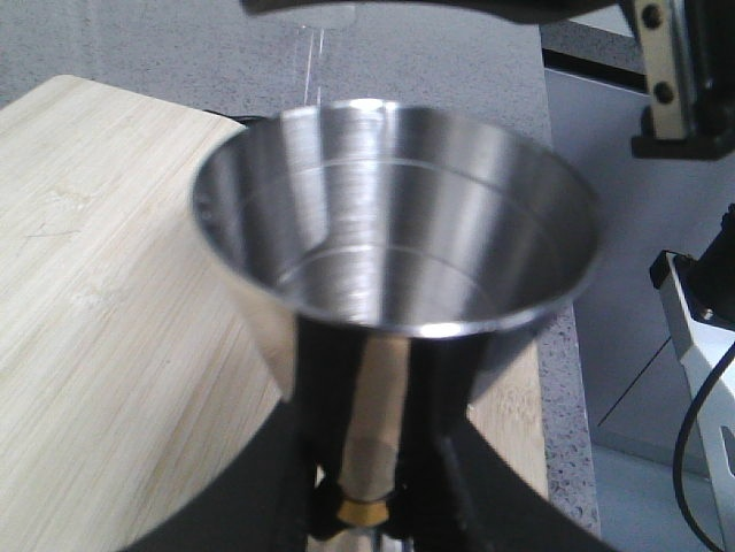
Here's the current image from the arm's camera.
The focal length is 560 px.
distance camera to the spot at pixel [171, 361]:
0.198 m.
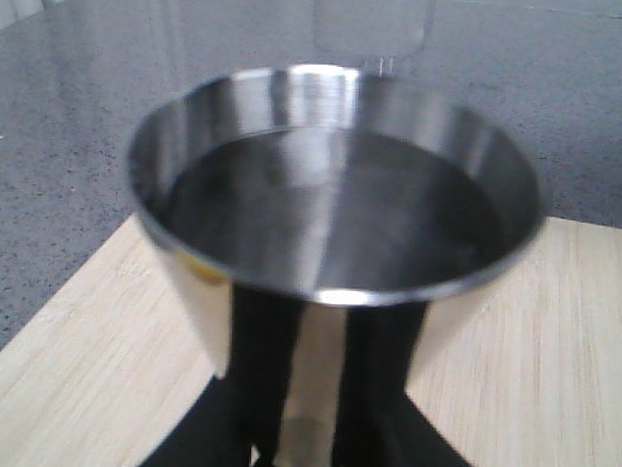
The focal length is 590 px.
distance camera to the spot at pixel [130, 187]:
0.072 m.
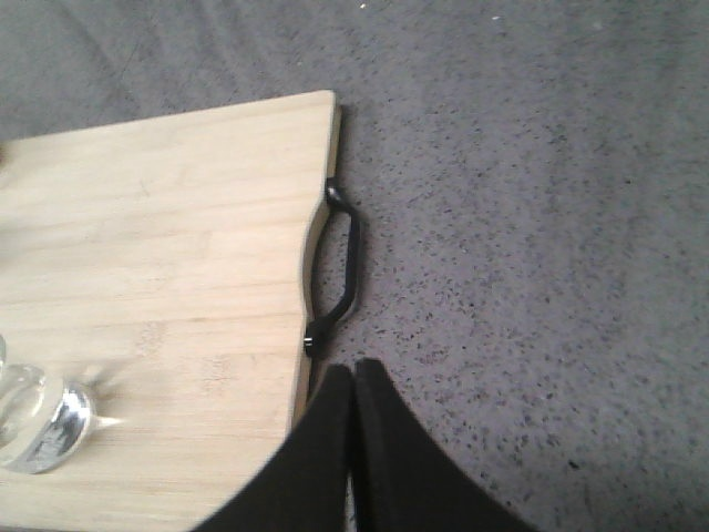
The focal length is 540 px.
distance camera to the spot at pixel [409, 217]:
0.311 m.
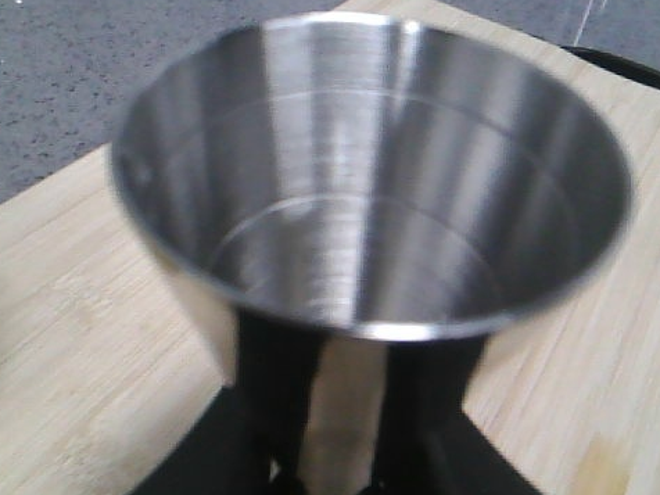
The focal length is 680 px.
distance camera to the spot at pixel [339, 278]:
0.117 m.
